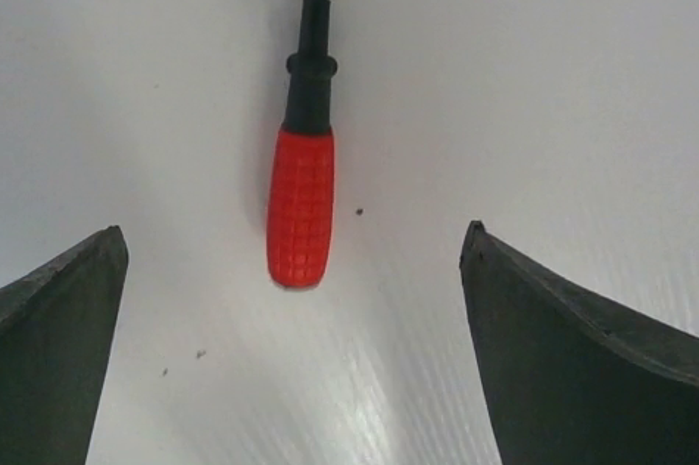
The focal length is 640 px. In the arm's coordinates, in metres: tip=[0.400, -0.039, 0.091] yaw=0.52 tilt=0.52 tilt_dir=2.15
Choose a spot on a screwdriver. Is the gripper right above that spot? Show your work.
Screwdriver: pixel (300, 193)
Spot straight below the gripper: (300, 151)
Offset right in the picture: about 0.000 m
Offset up in the picture: about -0.014 m
Picture right, in the arm's axes = (cos(yaw), sin(yaw)) = (cos(0.52), sin(0.52)) = (0.868, 0.497)
Picture up, in the arm's axes = (-sin(yaw), cos(yaw)) = (-0.497, 0.868)
Move = offset right * picture right + offset up * picture up = 0.000 * (0.868, 0.497) + (-0.014) * (-0.497, 0.868) = (0.007, -0.012) m
Target = tip + move = (0.400, -0.039) + (0.007, -0.012) = (0.407, -0.051) m
Distance to move = sqrt(0.007^2 + (-0.012)^2) = 0.014 m
Lined up (within 0.02 m)? 0.014 < 0.02, so yes
